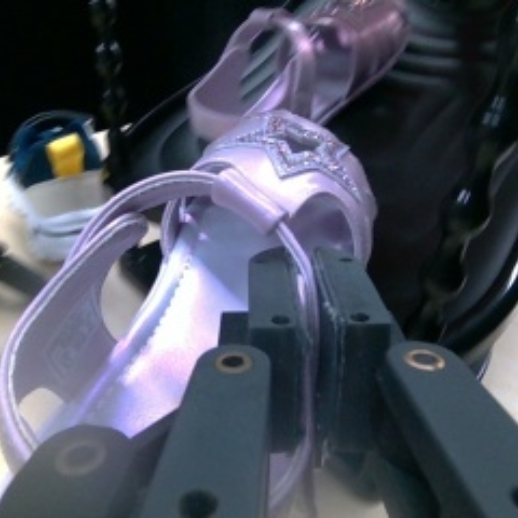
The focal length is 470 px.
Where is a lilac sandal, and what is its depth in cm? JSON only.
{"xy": [344, 48], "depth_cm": 29.1}
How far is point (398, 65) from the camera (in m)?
0.306
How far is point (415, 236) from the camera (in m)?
0.235
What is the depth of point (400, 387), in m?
0.068
